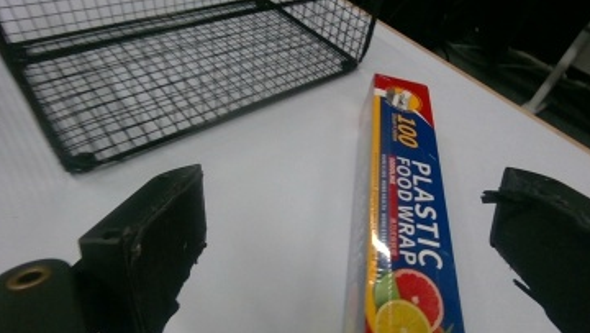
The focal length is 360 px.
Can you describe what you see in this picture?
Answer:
A blue, red and yellow box of plastic food wrap lies on a white table between my dark gripper fingers, with a black wire mesh basket behind it.
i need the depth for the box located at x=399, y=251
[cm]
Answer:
20.2cm
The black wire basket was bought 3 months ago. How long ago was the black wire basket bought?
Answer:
3 months ago.
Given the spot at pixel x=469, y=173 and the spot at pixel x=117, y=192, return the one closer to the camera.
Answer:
the spot at pixel x=117, y=192
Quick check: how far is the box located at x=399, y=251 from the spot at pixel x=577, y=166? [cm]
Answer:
28.8cm
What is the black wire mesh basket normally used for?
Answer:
Holding or storing items.
